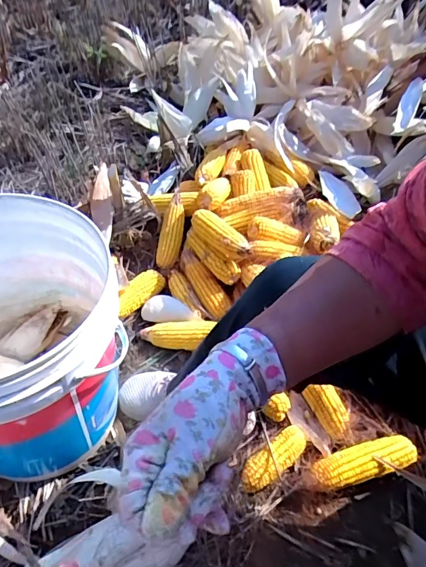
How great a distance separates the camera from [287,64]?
4.112 feet

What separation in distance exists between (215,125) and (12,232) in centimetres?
70.1

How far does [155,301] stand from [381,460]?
0.52 m

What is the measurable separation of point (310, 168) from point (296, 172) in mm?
58

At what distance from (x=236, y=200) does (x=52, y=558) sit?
29.96 inches

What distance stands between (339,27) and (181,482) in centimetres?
135.5

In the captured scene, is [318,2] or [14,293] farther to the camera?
[318,2]

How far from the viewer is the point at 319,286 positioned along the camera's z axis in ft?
1.11

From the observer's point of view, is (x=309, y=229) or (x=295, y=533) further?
(x=309, y=229)

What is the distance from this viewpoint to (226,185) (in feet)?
3.30

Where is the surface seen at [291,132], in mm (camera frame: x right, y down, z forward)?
(222, -425, 1164)

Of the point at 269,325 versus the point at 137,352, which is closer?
the point at 269,325

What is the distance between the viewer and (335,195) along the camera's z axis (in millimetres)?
1051

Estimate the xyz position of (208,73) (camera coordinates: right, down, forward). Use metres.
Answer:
(-0.013, -0.626, 1.233)

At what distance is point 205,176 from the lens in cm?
104.9

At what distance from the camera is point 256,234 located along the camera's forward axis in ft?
2.92

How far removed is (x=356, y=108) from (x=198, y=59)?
50.8cm

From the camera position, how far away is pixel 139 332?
0.90 metres

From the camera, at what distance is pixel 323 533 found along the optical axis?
2.144 ft

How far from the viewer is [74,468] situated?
2.362 feet

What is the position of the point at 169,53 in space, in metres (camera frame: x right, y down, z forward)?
(-0.153, -0.807, 1.447)

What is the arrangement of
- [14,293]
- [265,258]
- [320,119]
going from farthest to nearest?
[320,119]
[265,258]
[14,293]

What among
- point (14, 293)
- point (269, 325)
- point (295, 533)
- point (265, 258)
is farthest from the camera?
point (265, 258)
